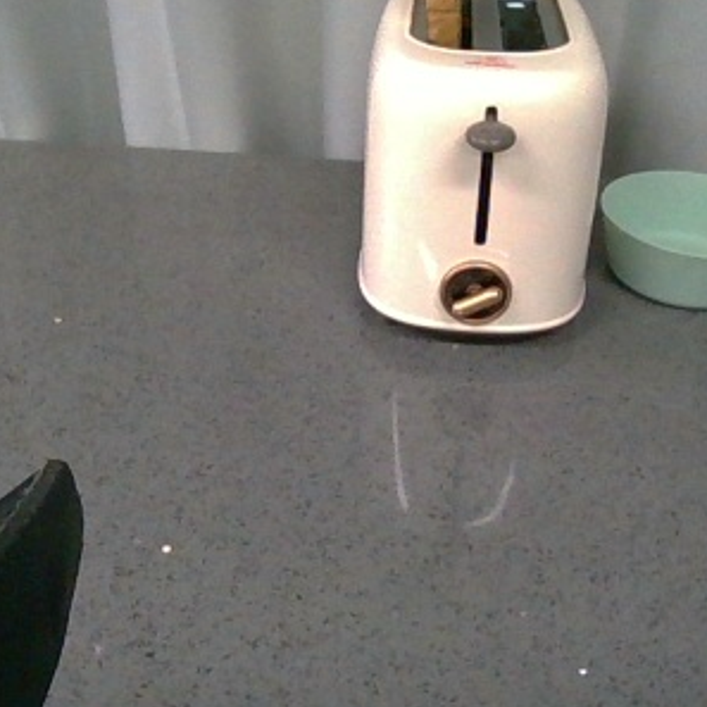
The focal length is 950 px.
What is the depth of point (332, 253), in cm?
65.4
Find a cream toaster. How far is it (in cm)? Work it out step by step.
Location: (486, 132)
Edge pixels: (365, 146), (598, 161)
Size in the image = √((598 - 365)² + (161 - 146)²) = 233 px
Physical size ≈ 12.3 cm
Depth = focal length × physical size / size in the image = 950 × 12.3 / 233 = 50.2 cm
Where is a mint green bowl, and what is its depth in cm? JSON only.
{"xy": [696, 263], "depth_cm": 56.8}
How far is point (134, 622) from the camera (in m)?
0.387
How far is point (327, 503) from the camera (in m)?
0.447
